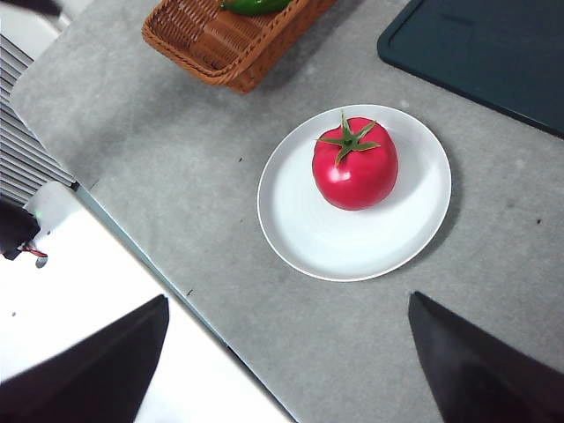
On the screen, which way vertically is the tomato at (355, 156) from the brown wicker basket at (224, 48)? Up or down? down
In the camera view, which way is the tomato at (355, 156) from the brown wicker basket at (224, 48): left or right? right
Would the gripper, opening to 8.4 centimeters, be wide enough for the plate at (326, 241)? no
